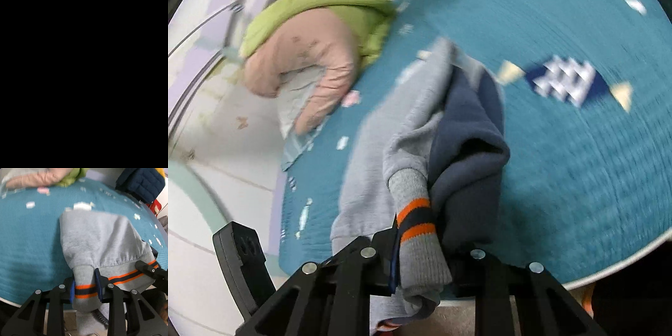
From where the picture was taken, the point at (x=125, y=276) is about 13.9 cm away.
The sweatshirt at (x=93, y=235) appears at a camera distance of 17.1 cm.
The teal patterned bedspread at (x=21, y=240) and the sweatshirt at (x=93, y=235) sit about 20.2 cm from each other.
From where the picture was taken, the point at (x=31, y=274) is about 15.4 cm away.
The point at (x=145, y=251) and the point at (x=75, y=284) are 18.5 cm apart.
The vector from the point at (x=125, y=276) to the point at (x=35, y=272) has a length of 20.0 cm.
